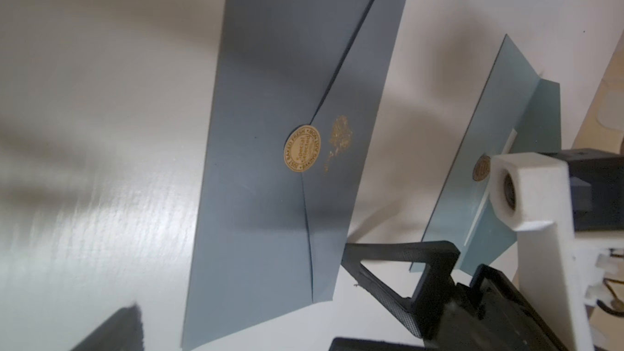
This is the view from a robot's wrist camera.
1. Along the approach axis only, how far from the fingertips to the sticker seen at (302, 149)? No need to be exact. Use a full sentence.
Ignoring sideways offset, the sticker seen at (302, 149) is ahead of the fingertips along the gripper's pointing direction by 4 in.
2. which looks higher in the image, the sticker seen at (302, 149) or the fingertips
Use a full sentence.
The sticker seen at (302, 149) is higher in the image.
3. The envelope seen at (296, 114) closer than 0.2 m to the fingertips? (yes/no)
Yes.
